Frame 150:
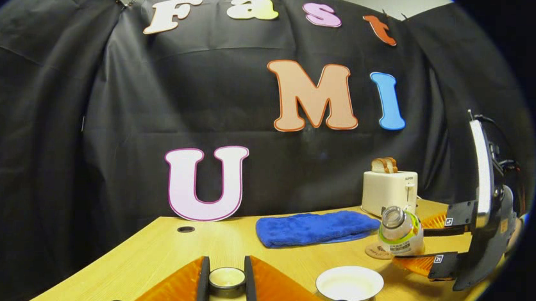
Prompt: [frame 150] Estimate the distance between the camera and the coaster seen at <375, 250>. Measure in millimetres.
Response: 335 mm

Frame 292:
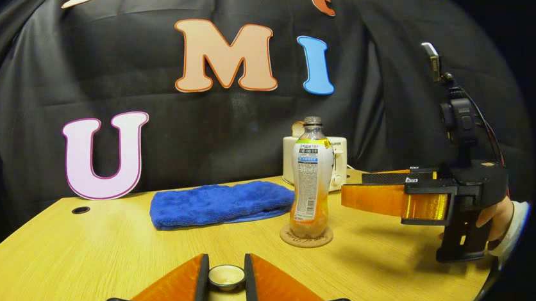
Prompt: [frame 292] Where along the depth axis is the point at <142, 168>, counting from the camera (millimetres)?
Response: 527 mm

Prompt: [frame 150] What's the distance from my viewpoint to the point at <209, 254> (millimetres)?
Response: 361 mm

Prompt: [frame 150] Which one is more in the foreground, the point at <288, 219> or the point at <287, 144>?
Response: the point at <288, 219>

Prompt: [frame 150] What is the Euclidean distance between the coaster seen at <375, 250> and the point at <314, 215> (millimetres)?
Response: 244 mm

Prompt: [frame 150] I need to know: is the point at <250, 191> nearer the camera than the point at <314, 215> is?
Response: no

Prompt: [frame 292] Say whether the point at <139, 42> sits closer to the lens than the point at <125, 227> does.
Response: no

